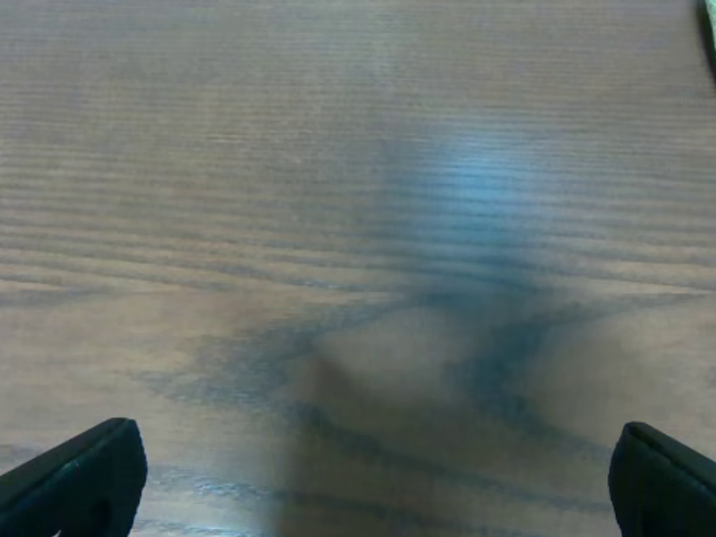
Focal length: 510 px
What depth would a depth sensor at the camera report for the point at 485,8? In m, please. Return JSON. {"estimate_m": 0.272}
How far off is the point at 649,250 from whoever took this picture? In m, please. Return JSON. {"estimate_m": 0.210}
The point at 234,415 is how far from the camera? In m, please. Return JSON. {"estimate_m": 0.191}
From this vantage point, how far off is the point at 270,514? In m, please. Return JSON. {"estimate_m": 0.177}
Depth to the point at 387,496, please. In m, please. Return JSON. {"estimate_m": 0.177}
